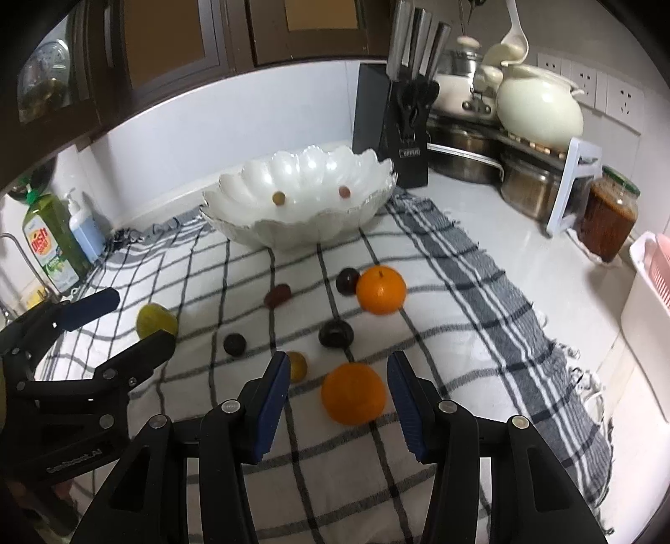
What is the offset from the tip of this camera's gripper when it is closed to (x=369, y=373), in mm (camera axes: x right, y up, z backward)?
(19, -20, -36)

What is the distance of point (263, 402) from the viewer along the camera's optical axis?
80 millimetres

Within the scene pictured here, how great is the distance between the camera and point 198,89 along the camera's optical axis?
31.6 cm

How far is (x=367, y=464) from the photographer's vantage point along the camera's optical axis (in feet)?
0.481

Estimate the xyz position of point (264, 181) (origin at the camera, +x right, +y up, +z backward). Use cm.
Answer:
(-13.5, 19.2, -42.4)

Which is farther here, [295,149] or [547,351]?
[295,149]

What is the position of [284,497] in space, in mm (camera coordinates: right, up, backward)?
(-37, -144, -131)

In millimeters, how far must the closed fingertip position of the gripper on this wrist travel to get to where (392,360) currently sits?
30

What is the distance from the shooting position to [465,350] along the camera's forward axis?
0.658 feet

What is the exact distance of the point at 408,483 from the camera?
0.132m

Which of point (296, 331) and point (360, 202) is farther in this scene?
point (360, 202)

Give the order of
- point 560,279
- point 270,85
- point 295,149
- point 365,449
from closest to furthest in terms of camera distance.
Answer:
point 365,449 → point 560,279 → point 270,85 → point 295,149

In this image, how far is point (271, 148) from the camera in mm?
462

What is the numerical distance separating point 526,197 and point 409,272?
0.921 ft

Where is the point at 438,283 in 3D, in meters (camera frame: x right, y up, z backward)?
(0.105, 0.005, -0.259)

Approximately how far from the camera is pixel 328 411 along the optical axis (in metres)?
0.162

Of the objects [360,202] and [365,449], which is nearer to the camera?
[365,449]

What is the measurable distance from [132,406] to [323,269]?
0.856 feet

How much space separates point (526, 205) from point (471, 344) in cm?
30.9

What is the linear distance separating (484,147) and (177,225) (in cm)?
60.3

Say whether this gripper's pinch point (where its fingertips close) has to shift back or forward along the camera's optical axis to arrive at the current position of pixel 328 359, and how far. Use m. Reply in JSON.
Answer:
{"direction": "forward", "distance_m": 0.082}

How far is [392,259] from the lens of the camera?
11.51 inches

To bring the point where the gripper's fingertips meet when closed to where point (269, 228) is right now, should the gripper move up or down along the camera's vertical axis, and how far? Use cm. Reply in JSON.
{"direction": "up", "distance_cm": 9.6}

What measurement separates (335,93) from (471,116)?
275 millimetres

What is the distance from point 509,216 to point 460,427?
1.364ft

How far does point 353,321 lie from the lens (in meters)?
0.237

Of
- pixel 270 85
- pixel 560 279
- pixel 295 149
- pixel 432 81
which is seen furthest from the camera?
pixel 295 149
